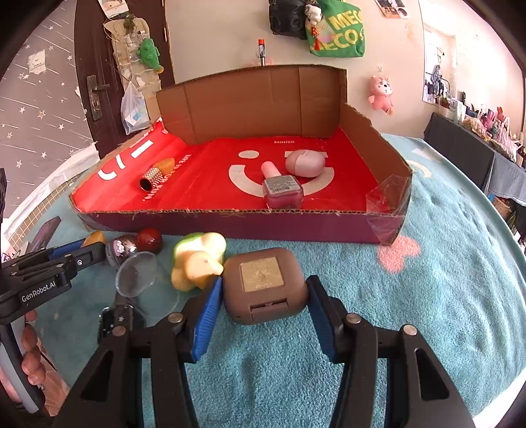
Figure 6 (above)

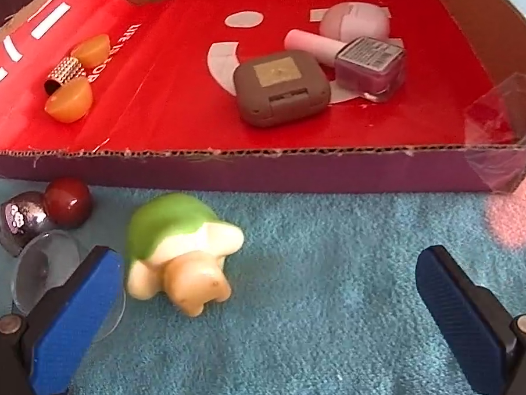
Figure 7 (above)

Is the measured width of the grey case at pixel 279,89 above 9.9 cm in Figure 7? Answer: No.
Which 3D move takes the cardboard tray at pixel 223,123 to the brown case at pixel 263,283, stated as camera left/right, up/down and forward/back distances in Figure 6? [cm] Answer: Right by 7.5 cm, then down by 22.8 cm, then back by 22.9 cm.
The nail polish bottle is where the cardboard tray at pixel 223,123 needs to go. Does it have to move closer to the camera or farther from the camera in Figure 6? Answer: Closer.
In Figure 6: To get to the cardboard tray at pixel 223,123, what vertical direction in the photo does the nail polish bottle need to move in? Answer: Up.
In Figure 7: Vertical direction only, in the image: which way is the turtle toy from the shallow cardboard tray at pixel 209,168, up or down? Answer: Down.
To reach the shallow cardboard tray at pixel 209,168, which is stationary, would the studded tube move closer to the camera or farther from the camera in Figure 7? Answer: Closer.
